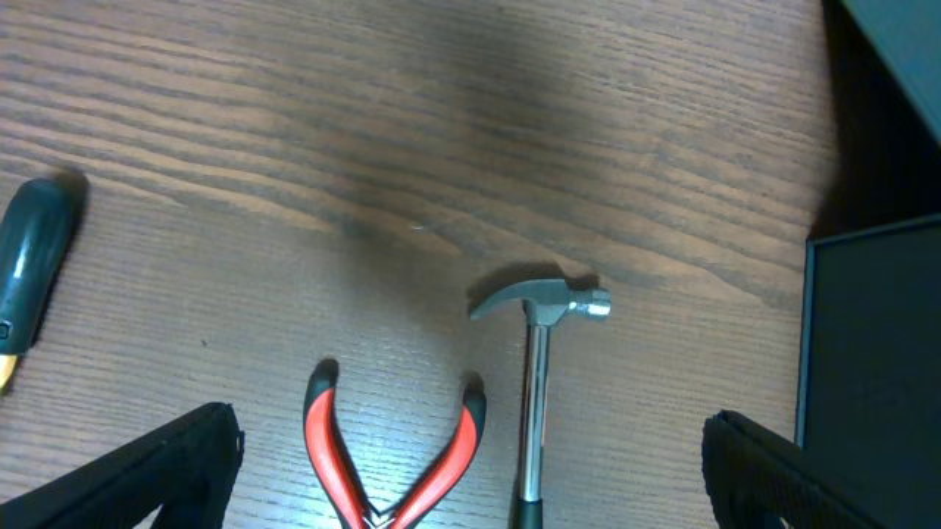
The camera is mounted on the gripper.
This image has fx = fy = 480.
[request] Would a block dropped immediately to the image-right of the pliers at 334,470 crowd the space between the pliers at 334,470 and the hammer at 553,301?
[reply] yes
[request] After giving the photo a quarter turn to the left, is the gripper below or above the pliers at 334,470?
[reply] above
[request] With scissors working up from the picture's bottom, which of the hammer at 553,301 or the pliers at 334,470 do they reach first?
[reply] the pliers
